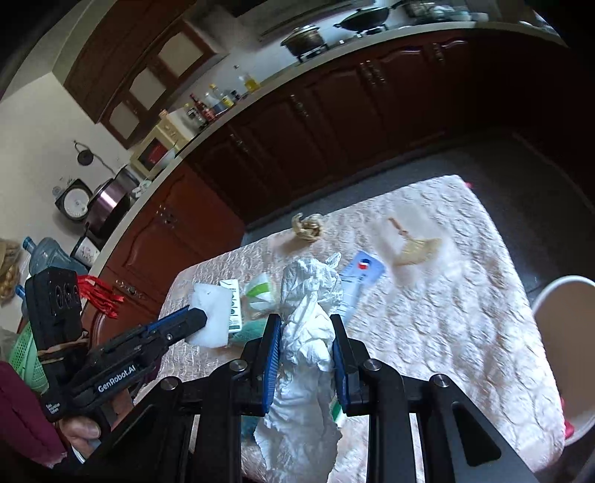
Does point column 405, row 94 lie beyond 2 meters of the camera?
No.
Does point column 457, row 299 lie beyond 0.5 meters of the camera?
No.
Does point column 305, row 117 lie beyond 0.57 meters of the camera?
Yes.
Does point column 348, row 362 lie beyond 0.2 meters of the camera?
No.
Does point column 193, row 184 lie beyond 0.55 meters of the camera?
Yes.
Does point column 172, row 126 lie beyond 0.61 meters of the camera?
Yes.
